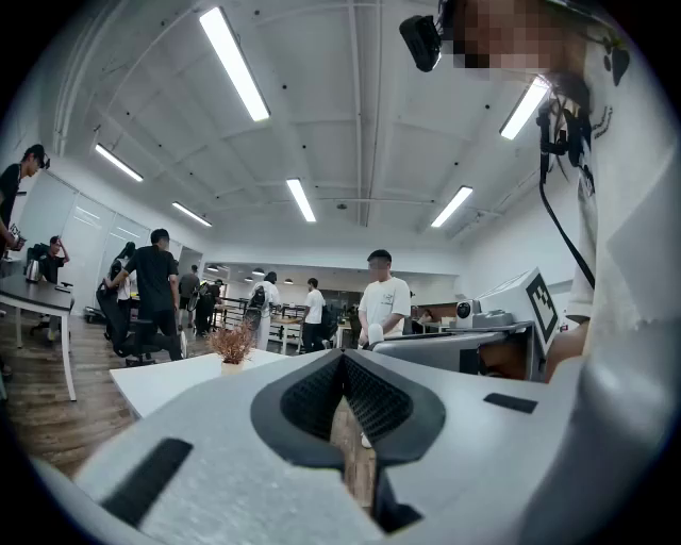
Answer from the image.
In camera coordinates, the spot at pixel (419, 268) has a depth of 13.7ft.
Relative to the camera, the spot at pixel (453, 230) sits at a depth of 13.2ft.
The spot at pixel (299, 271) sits 17.7ft from the camera.
